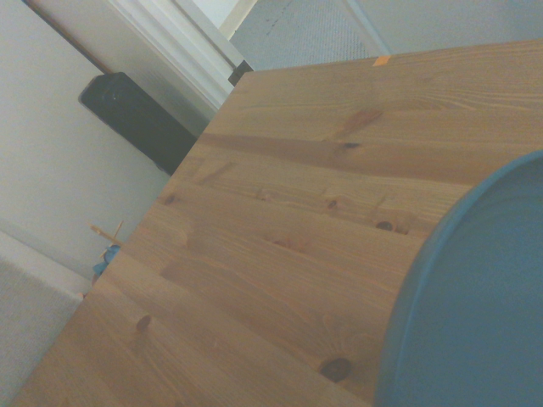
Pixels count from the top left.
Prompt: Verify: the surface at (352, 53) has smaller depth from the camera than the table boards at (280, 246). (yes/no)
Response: No

